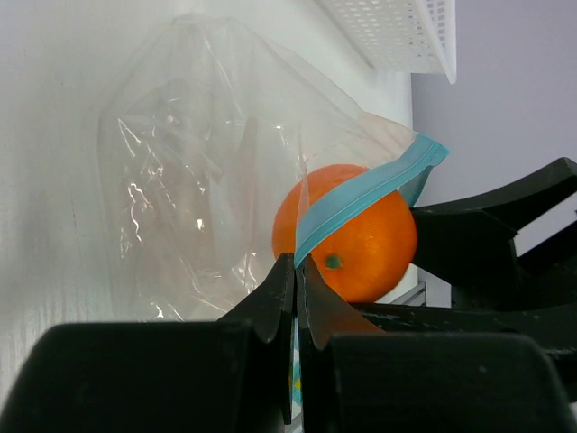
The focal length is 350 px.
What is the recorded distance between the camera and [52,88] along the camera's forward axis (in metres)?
0.150

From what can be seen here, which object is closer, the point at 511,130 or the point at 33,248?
the point at 33,248

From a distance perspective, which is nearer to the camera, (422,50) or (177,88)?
(177,88)

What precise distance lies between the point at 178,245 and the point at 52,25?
0.392ft

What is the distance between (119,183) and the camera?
175 mm

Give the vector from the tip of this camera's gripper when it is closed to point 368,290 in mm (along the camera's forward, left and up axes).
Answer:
(12, -34, -15)

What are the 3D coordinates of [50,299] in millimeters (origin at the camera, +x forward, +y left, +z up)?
(148, 103, -35)

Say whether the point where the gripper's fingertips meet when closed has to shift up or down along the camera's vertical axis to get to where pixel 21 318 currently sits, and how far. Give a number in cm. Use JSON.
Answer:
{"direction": "down", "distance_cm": 2.1}

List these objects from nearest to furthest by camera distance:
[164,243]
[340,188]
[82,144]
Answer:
[340,188] → [82,144] → [164,243]

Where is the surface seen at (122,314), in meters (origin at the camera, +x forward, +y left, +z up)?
(0.175, 0.086, -0.049)

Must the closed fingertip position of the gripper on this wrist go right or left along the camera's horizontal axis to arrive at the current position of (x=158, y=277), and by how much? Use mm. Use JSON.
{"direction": "left", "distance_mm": 75}

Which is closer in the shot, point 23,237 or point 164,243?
point 23,237

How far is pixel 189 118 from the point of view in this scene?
0.215 m

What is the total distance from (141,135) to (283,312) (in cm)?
14.5

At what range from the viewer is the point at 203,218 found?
0.223m

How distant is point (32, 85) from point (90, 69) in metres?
0.028

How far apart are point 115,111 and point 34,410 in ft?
0.570

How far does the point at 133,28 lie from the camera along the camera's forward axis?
7.25 inches

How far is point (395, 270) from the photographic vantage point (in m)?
0.166

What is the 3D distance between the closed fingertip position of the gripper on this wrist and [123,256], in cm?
9.1

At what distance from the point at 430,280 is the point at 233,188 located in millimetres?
590

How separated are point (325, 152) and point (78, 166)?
0.252 m

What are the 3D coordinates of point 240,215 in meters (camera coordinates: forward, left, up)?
(0.252, 0.038, 0.001)

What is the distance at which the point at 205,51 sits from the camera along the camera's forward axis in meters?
0.228

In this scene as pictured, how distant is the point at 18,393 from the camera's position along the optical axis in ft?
0.102

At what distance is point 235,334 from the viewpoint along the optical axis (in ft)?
0.118

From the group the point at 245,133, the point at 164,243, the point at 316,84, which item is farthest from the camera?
the point at 316,84
